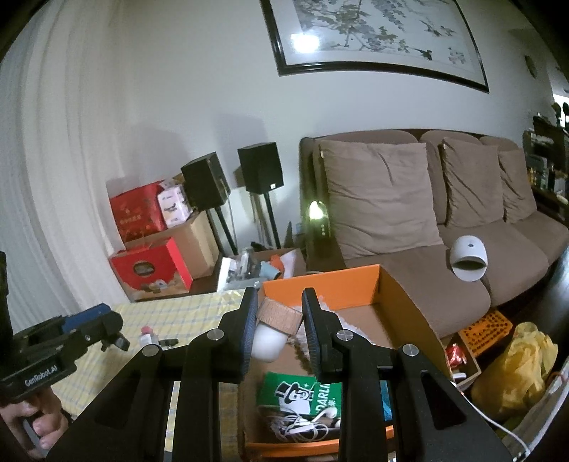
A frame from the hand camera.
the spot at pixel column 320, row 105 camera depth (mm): 1006
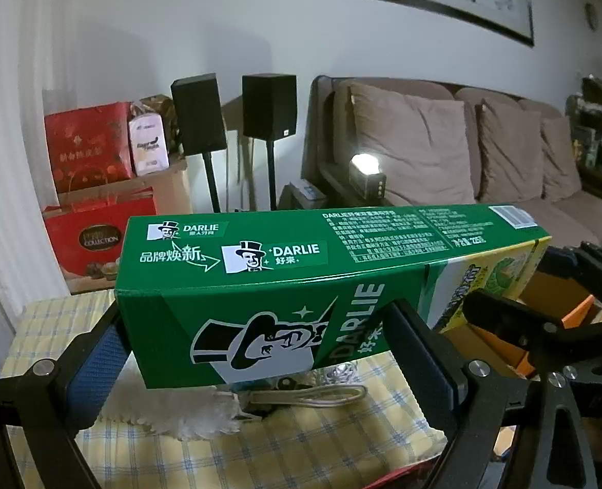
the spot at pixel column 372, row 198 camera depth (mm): 833
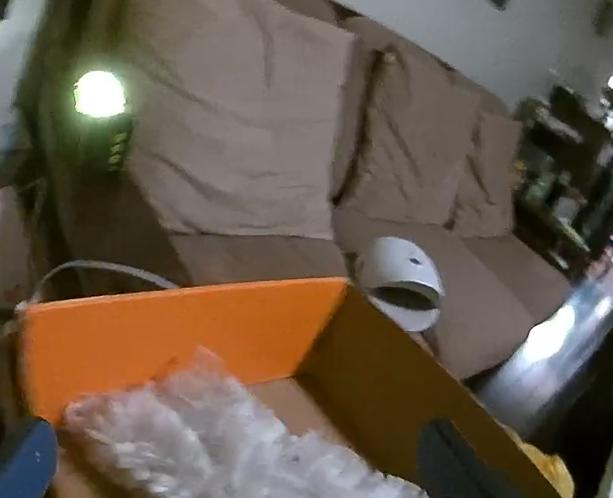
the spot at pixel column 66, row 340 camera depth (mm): 192
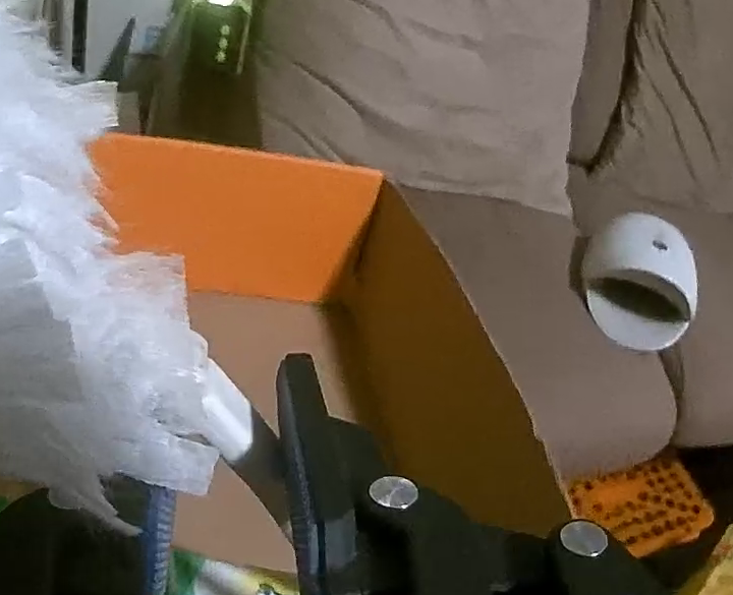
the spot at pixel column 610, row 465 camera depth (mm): 751
